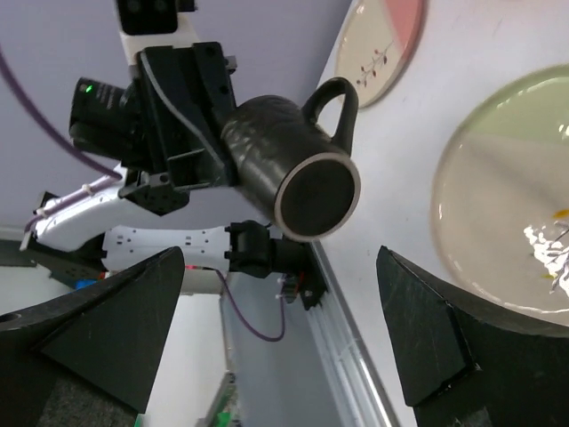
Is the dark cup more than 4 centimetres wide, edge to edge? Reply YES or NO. YES.
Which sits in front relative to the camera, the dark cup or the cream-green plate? dark cup
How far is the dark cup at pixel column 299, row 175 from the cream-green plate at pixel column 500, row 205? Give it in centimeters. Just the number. 24.0
